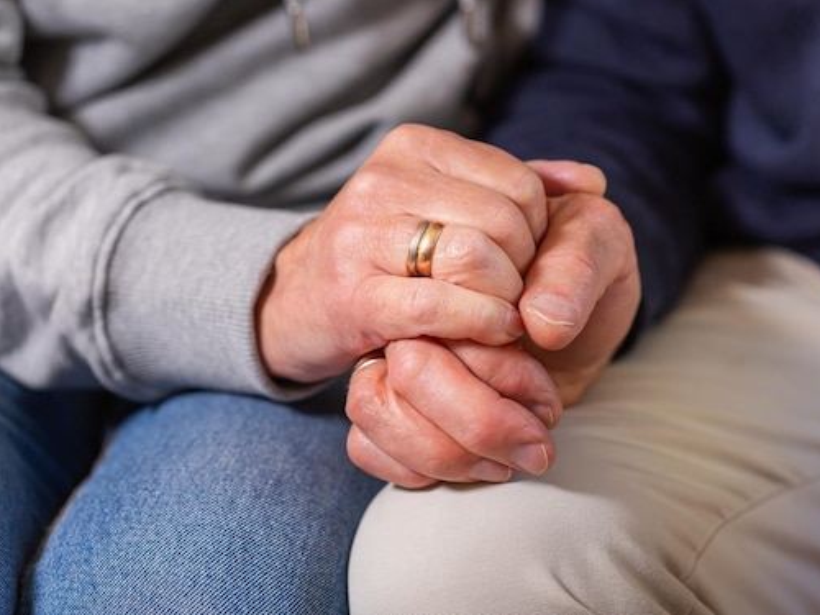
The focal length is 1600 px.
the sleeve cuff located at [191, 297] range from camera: 66.3 centimetres
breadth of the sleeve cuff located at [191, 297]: 8.5 centimetres
